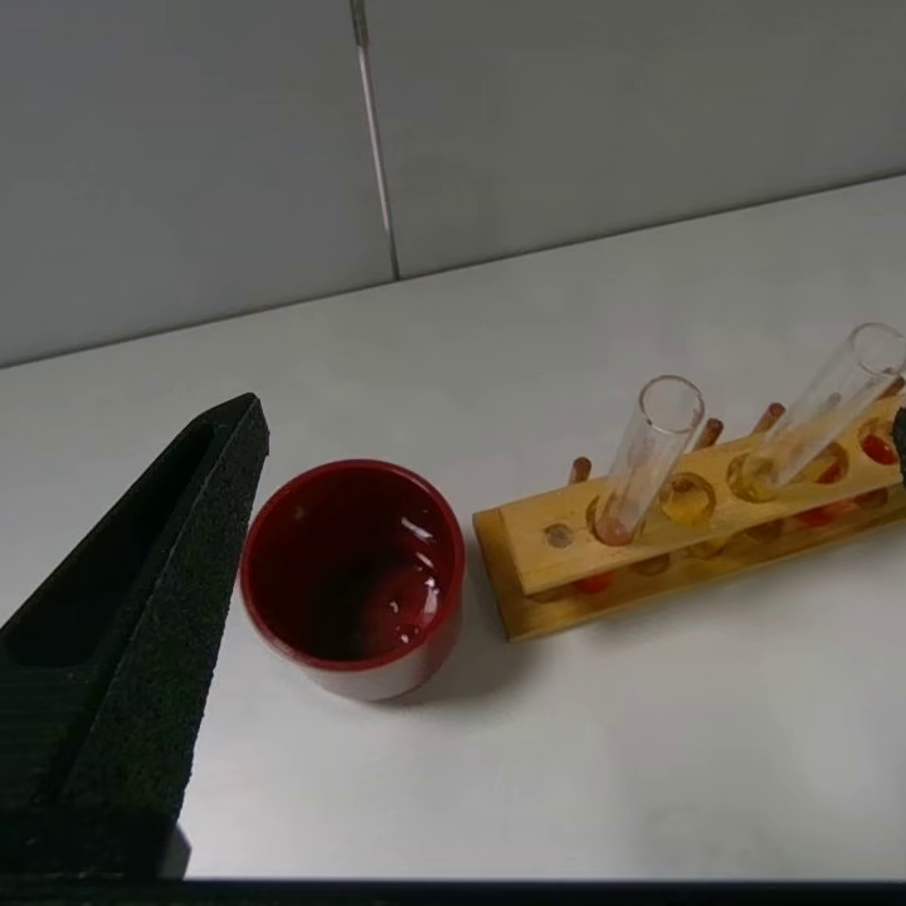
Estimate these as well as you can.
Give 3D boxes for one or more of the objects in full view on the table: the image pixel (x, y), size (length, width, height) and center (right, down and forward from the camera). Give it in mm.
- red cup: [352, 571]; [83, 80, 85]; [-35, 61, 342] mm

